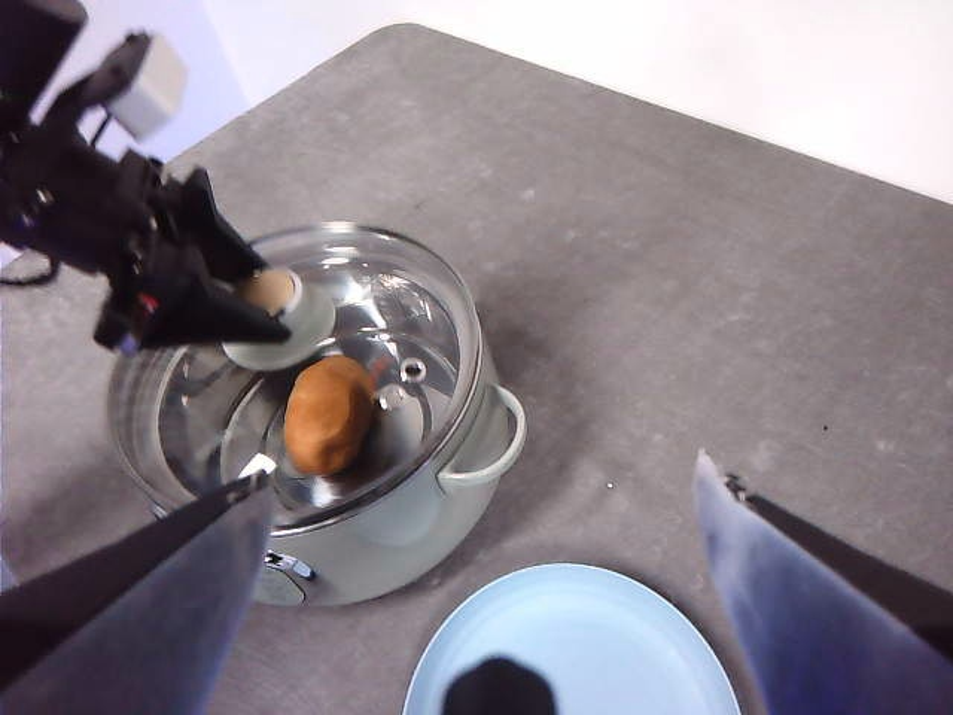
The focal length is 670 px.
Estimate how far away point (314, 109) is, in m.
0.881
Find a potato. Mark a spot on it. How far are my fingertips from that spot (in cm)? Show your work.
Where the fingertips would meet: pixel (487, 484), depth: about 13.4 cm
Potato: pixel (328, 414), depth: about 45.8 cm
Ahead = object depth - fingertip depth = 45.8 - 13.4 = 32.4 cm
Right of the fingertips: about -10.9 cm
Down from the fingertips: about 1.5 cm
Total distance = sqrt(ahead^2 + right^2 + down^2) = sqrt(32.4^2 + (-10.9)^2 + 1.5^2) = 34.2 cm
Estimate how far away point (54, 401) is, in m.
0.632
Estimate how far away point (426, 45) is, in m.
0.944
